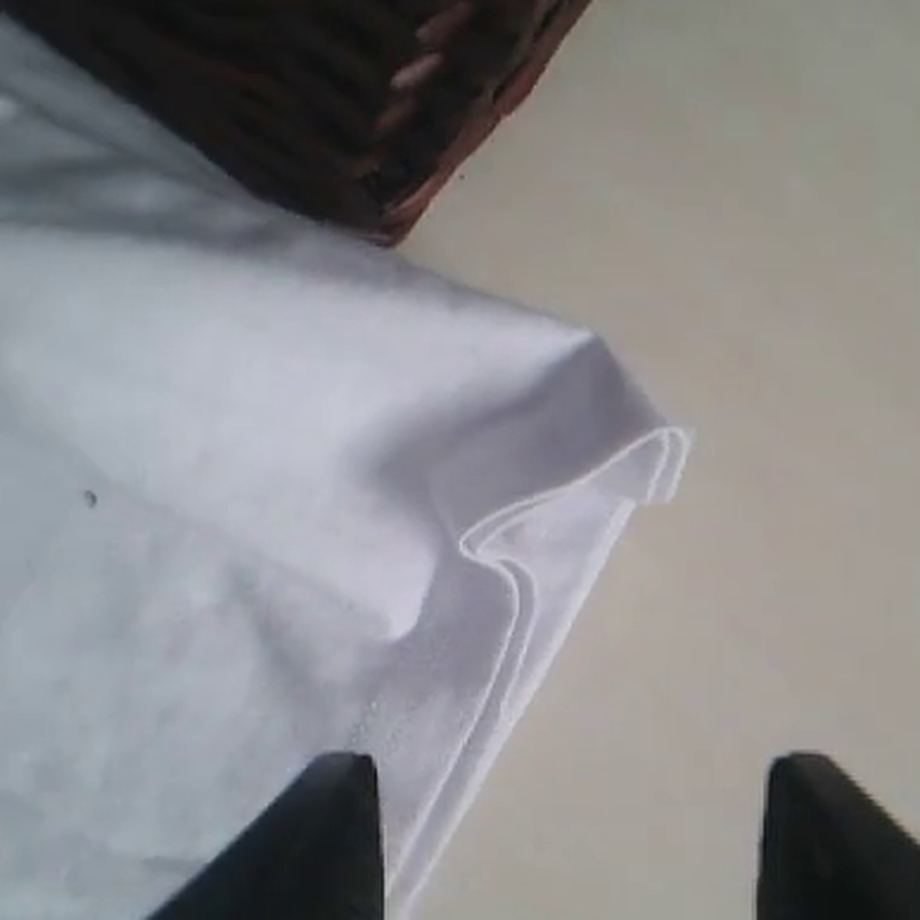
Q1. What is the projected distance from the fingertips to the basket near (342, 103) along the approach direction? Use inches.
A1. About 4.9in along the axis.

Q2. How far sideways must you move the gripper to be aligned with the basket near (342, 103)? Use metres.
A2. 0.039m left, more or less.

